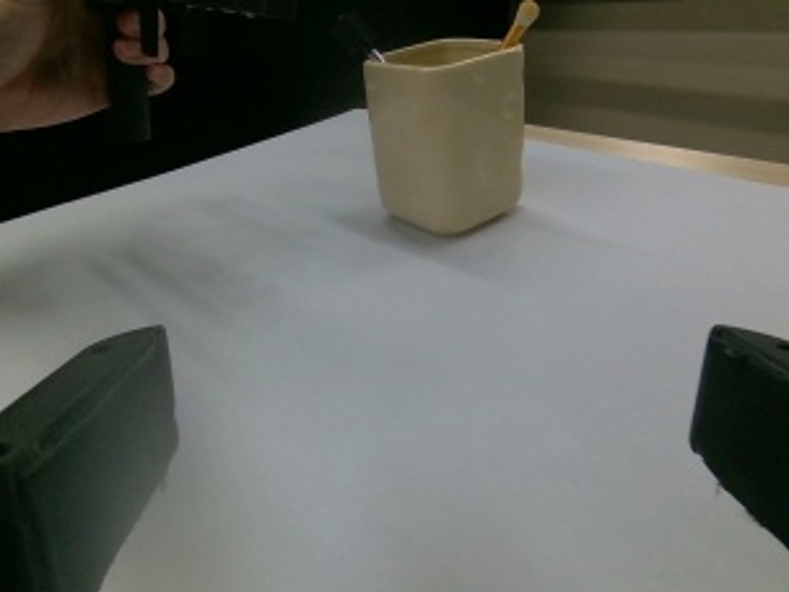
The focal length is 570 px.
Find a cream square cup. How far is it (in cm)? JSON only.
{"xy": [447, 86], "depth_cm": 32.3}
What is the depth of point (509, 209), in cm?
39.4
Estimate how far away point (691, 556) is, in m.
0.175
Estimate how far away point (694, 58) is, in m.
1.332
